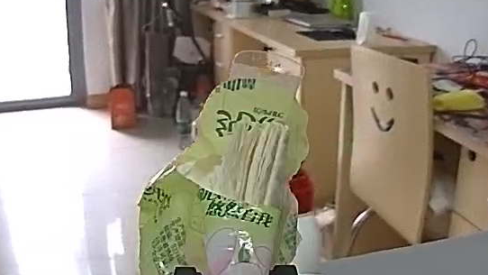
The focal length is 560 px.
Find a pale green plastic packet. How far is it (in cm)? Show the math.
Position in the image: (190, 225)
Edges: (138, 245), (291, 260)
Size in the image = √((291 − 138)² + (260 − 245)²) = 154 px
Physical size ≈ 3.5 cm
Depth = focal length × physical size / size in the image = 560 × 3.5 / 154 = 12.7 cm
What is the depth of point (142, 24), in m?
3.709
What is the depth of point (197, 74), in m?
3.259
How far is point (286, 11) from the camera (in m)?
2.894
